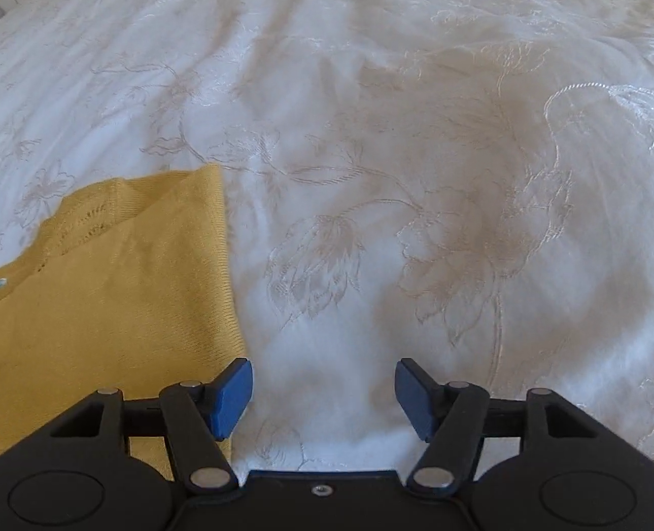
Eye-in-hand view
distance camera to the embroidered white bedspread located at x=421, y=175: 20 centimetres
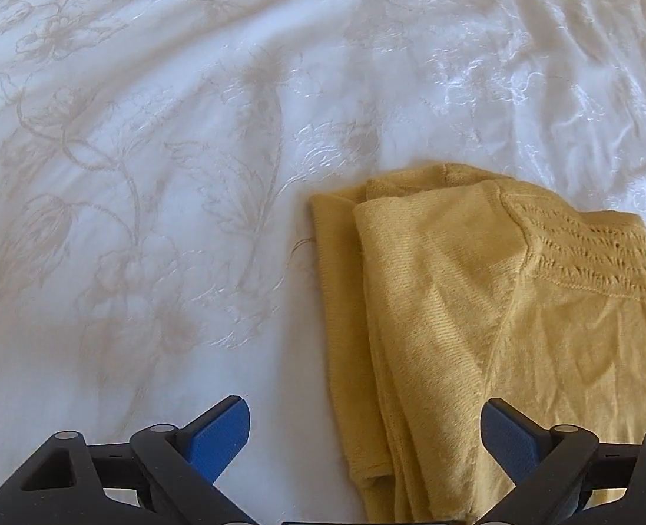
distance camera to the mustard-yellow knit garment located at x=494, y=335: 21 centimetres
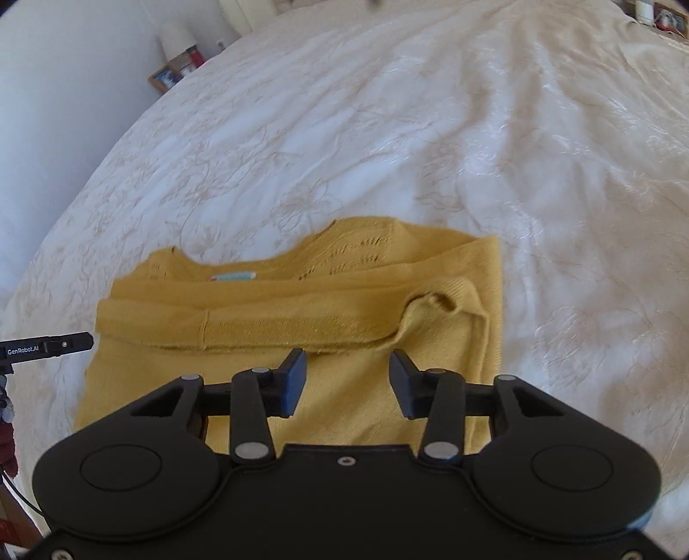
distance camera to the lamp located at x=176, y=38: 114 centimetres
